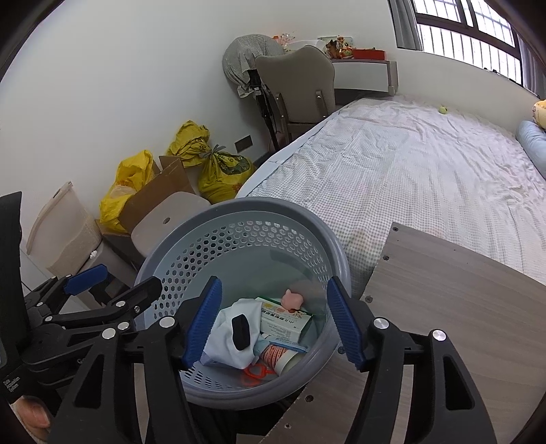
Seen from the camera, the spot at column 389, row 339 lies at a depth of 62 millimetres.
Relative to the spot at column 223, row 250, the spot at column 343, row 115 is further back by 475 millimetres.
In this photo, of the spot at column 240, row 126 and the spot at column 360, row 113, the more distant one is the spot at column 240, row 126.
